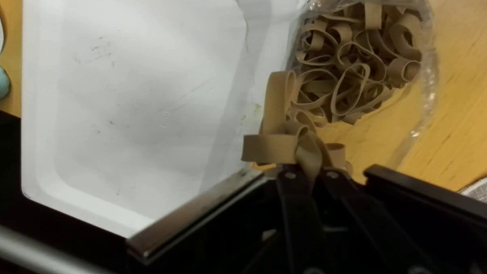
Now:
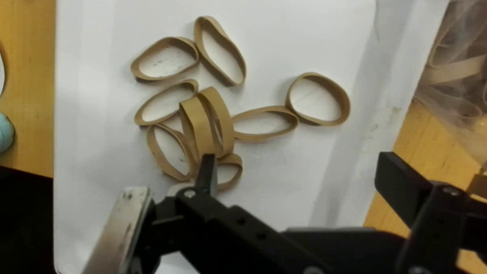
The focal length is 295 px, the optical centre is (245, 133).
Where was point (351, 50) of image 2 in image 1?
[228, 58]
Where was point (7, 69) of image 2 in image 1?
[5, 31]
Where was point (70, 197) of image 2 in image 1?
[33, 139]
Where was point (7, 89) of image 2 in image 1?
[5, 48]
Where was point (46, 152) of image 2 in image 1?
hidden
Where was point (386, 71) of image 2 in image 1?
[252, 76]
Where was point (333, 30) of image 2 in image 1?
[215, 41]
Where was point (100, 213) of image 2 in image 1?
[54, 154]
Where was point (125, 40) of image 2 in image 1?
[72, 29]
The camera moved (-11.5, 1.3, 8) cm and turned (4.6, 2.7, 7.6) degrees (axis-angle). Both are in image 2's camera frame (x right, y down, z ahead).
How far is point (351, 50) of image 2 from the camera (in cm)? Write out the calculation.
Match in image 1: (228, 58)
Lens distortion: small
Corrected for the turn = (228, 58) rotated by (-4.6, -2.7, -7.6) degrees = (206, 86)
Shift in x = 206 − 351 = -145 px
Pixels from centre = 206 − 245 = -39 px
Depth = (focal length × move right − pixels from centre × move ahead) ÷ shift = (295 × (-11.5) − (-39) × 8) ÷ (-145) = (-3392.5 − (-312)) ÷ (-145) = -3080.5 ÷ (-145) = 21.2 cm
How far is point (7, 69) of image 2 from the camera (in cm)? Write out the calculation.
Match in image 1: (5, 31)
Lens distortion: small
Corrected for the turn = (5, 31) rotated by (-4.6, -2.7, -7.6) degrees = (-24, 87)
Shift in x = -24 − 7 = -31 px
Pixels from centre = -24 − 245 = -269 px
Depth = (focal length × move right − pixels from centre × move ahead) ÷ shift = (295 × (-11.5) − (-269) × 8) ÷ (-31) = (-3392.5 − (-2152)) ÷ (-31) = -1240.5 ÷ (-31) = 40.0 cm
